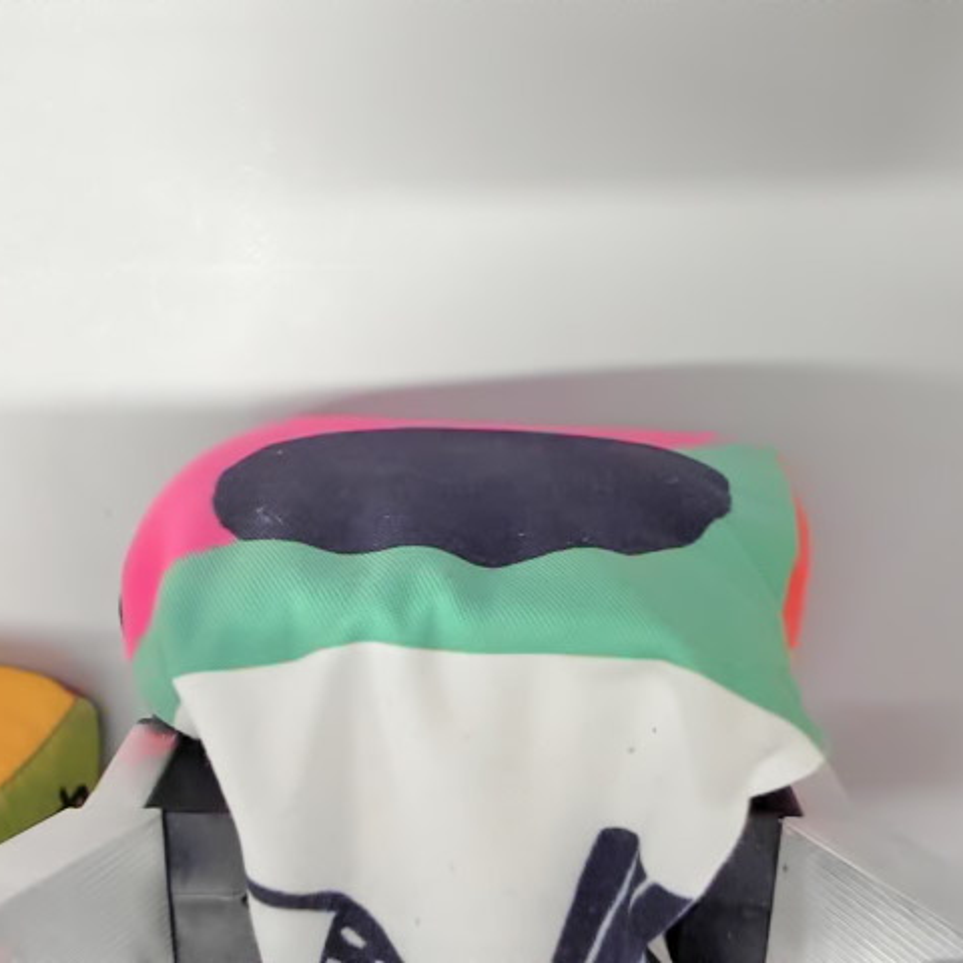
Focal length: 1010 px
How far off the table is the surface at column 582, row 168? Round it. It's 0 centimetres up.
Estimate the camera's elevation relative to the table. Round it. The camera is at 15 centimetres.
